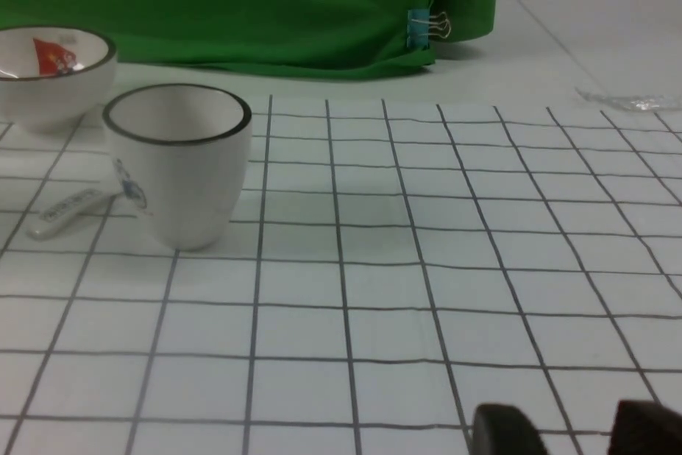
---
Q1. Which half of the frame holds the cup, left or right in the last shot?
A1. left

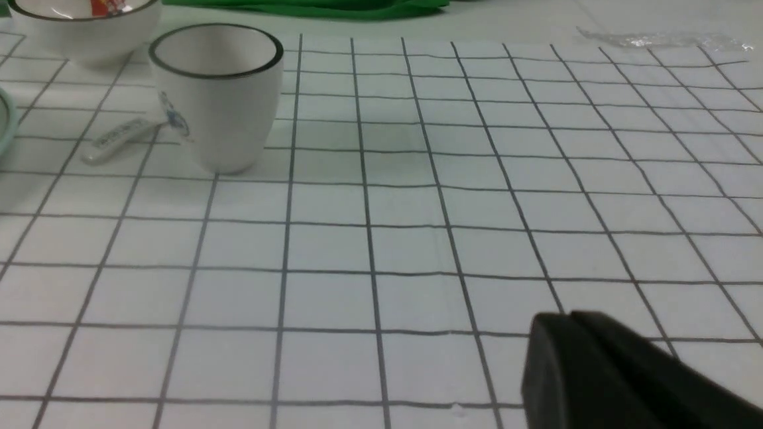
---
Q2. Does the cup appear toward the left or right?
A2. left

